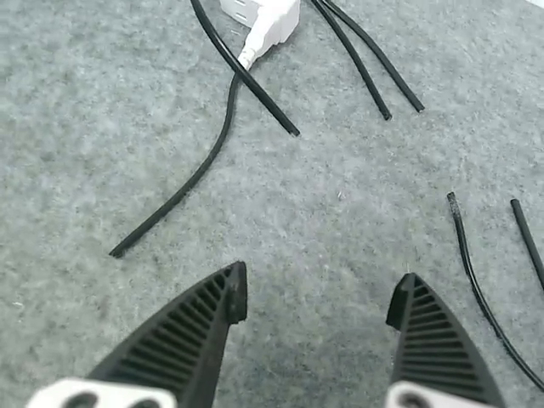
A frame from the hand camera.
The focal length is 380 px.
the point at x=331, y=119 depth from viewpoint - 219 mm
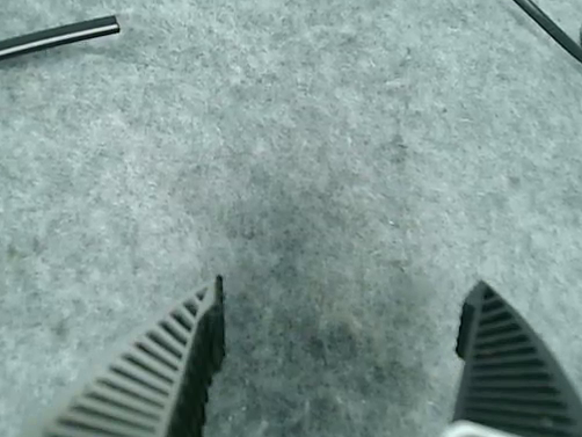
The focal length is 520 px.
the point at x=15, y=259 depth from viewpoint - 130 mm
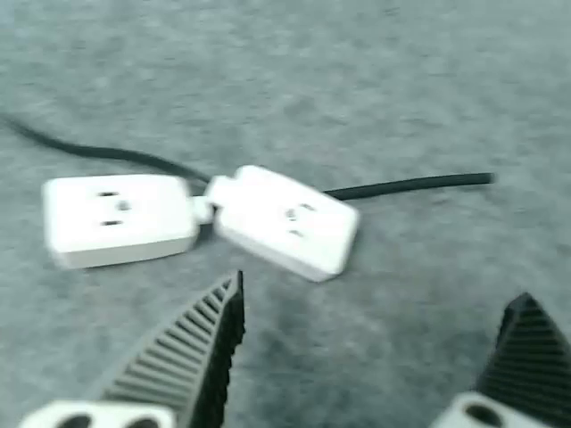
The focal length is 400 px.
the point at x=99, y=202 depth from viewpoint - 131 mm
